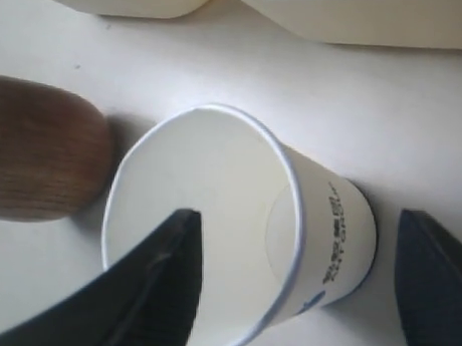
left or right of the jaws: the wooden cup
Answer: The wooden cup? left.
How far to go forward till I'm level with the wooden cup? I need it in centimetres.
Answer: 12.3 cm.
